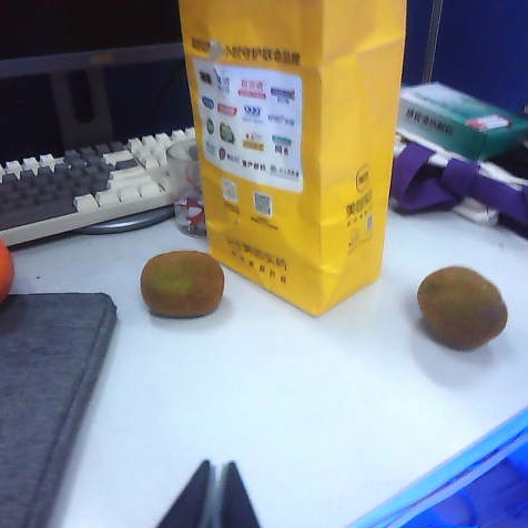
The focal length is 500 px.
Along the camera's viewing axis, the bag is 13.6 inches out.
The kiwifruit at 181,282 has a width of 2.7 inches.
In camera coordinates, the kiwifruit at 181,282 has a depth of 16.3 inches.
